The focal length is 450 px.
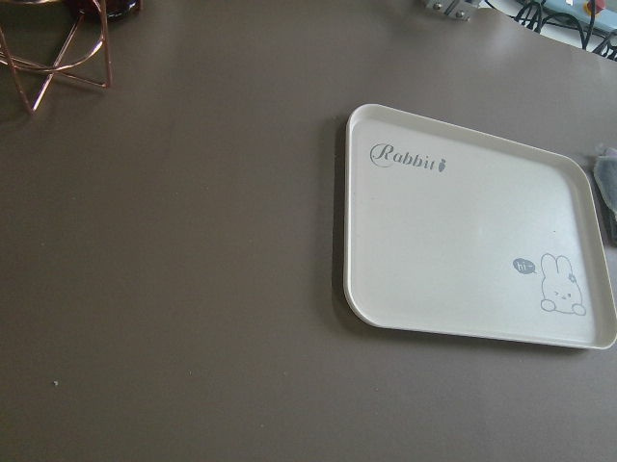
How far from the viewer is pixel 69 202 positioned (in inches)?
12.93

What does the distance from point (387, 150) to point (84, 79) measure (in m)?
0.275

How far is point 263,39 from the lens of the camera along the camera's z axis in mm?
439

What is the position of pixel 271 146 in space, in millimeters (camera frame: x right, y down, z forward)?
(-34, -78, 402)

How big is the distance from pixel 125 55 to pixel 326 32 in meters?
0.204

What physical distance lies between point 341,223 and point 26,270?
24.4 cm

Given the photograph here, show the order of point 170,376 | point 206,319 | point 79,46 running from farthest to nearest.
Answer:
1. point 79,46
2. point 206,319
3. point 170,376

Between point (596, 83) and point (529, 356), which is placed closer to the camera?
point (529, 356)

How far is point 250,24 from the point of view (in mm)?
439

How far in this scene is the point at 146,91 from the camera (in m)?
0.378

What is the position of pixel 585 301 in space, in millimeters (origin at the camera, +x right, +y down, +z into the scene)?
(289, 71, 467)

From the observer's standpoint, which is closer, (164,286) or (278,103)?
(164,286)

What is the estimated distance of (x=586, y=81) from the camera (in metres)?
0.603

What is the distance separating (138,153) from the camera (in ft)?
1.175

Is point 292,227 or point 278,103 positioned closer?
point 292,227

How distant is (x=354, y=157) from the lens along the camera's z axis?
0.428 meters

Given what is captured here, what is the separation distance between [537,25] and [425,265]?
0.522 m

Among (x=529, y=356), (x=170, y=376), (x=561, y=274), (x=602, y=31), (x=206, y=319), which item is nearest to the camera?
(x=170, y=376)

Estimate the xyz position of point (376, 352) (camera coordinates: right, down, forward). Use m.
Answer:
(0.056, 0.099, 0.371)

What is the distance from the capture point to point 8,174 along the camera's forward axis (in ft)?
1.051

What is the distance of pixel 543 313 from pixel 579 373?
0.219 ft

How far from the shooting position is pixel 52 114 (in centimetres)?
34.5

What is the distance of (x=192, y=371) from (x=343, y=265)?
14.9 centimetres
